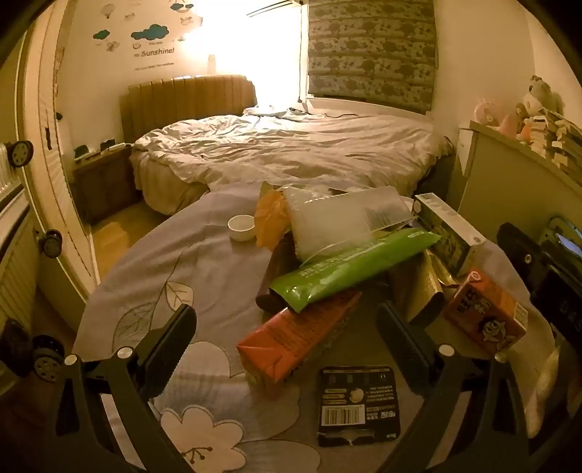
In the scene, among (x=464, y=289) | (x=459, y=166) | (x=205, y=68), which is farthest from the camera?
(x=205, y=68)

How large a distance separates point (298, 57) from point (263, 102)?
75.5cm

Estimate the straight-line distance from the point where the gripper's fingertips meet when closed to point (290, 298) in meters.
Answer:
0.009

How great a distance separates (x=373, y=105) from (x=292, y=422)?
2046 millimetres

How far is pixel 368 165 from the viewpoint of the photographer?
0.734 m

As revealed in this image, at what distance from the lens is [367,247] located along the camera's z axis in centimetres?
16.5

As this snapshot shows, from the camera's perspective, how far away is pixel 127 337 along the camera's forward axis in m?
0.149

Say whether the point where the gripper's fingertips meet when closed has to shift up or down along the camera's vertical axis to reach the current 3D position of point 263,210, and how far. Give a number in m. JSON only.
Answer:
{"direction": "up", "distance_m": 0.066}

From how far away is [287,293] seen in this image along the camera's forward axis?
144mm

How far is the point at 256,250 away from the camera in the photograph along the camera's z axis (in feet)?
0.842

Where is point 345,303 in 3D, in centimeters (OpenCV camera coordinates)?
(4.1, 4.1, 14.6)

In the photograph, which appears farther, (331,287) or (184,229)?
(184,229)

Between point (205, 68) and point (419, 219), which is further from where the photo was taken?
point (205, 68)

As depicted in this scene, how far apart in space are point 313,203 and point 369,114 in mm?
1886

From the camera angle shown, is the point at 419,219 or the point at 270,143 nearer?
the point at 419,219

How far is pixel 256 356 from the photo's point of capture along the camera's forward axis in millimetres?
113

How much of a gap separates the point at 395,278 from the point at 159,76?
2475mm

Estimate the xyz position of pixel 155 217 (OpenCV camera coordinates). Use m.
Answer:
(-0.908, -0.188, 1.373)

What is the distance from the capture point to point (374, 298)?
0.654 feet

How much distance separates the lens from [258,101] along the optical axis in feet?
7.748

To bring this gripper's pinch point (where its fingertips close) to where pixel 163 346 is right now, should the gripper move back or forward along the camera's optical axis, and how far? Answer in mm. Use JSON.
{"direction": "back", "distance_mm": 59}

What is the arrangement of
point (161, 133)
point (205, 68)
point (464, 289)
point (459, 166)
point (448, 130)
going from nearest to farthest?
point (464, 289) → point (459, 166) → point (448, 130) → point (161, 133) → point (205, 68)

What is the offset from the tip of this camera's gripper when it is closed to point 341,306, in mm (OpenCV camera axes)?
(37, 8, 13)

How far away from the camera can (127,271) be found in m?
0.213

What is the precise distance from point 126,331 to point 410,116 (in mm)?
1968

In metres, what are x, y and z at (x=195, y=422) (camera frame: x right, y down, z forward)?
(-0.060, 0.119, 0.105)

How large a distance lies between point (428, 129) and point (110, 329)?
1761mm
